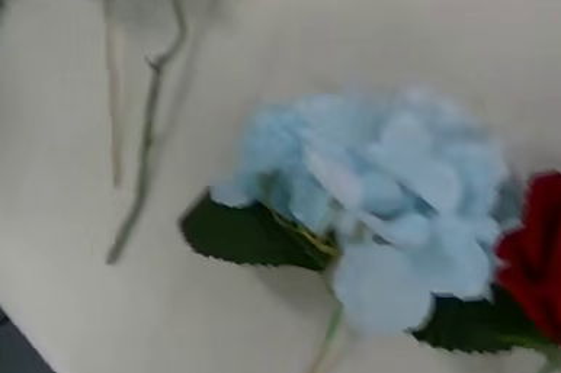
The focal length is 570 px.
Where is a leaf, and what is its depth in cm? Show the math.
Pixel: (253, 235)
Opposite edges: (251, 263), (262, 204)
Size in the image = √((262 − 251)² + (263 − 204)²) = 60 px
True size ≈ 3.2 cm
Depth = focal length × true size ÷ size in the image = 570 × 3.2 ÷ 60 = 30.4 cm
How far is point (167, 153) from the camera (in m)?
0.403
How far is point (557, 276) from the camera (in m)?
0.211
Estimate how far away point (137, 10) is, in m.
0.413
